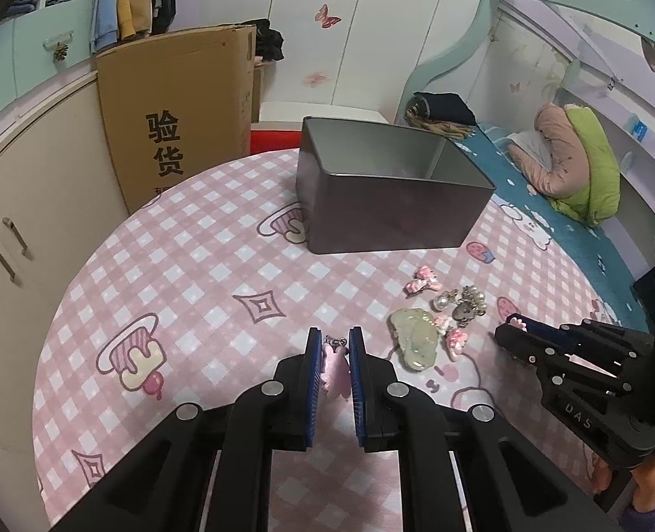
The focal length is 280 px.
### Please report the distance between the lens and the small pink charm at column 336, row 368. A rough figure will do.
12 cm

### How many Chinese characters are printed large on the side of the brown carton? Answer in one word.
Two

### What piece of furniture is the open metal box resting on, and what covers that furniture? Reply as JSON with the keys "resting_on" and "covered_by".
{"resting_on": "table", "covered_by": "pink and white checked tablecloth"}

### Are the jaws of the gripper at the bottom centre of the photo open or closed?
Partly open

